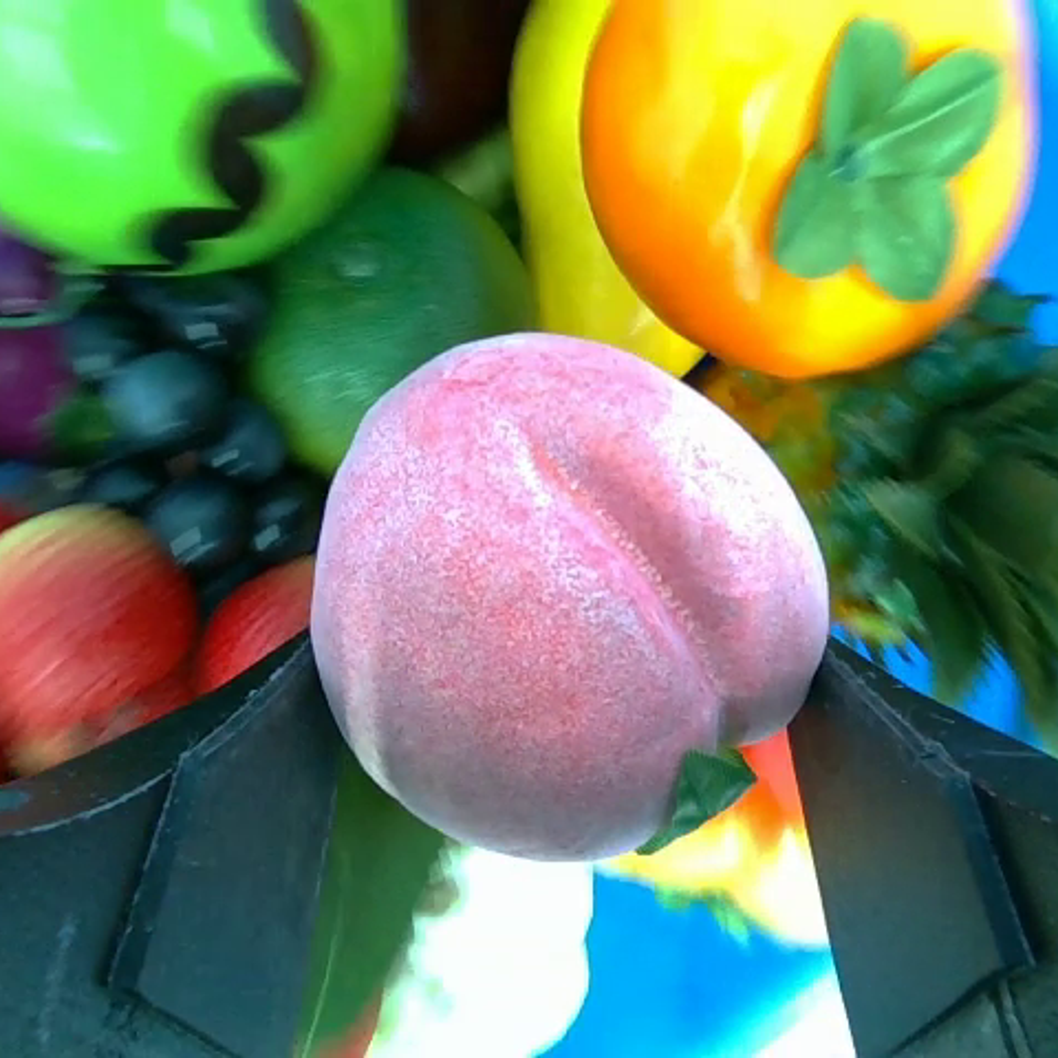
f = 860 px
Query: Do you know how wide the fuzzy pink peach at (571, 594) is?
1. 69 millimetres
2. 246 millimetres
3. 464 millimetres
4. 130 millimetres
Result: 1
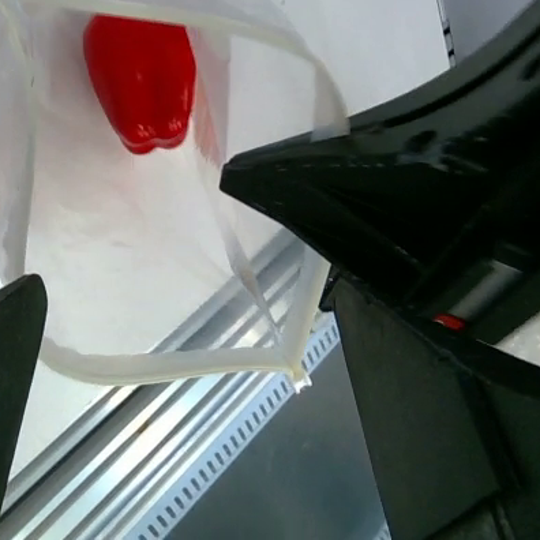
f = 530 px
Query: Do you know how wide the red pepper is?
1. 15 millimetres
2. 65 millimetres
3. 32 millimetres
Result: 2
